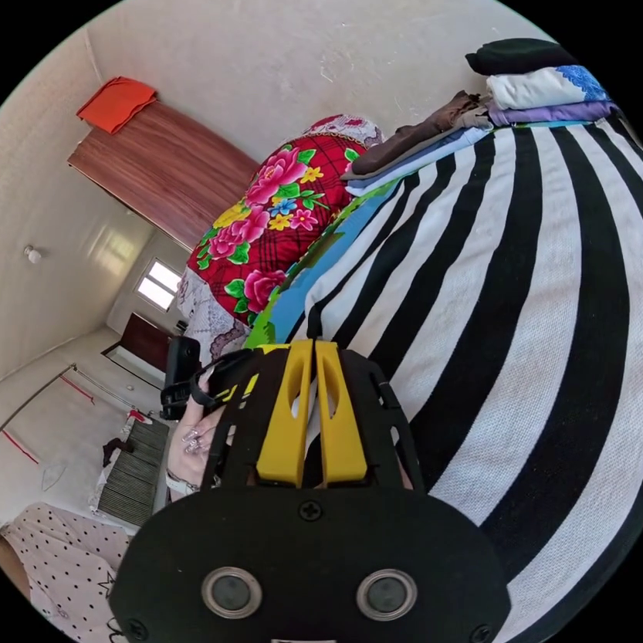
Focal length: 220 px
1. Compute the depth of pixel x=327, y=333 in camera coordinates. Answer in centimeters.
about 31.2cm
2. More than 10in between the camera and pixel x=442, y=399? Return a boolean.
false
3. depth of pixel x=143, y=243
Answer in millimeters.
about 4215mm
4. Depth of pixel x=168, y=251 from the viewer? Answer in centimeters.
about 465.8cm
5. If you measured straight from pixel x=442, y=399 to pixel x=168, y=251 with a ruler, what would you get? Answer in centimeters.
about 633.4cm
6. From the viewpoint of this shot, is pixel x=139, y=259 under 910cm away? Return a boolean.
true
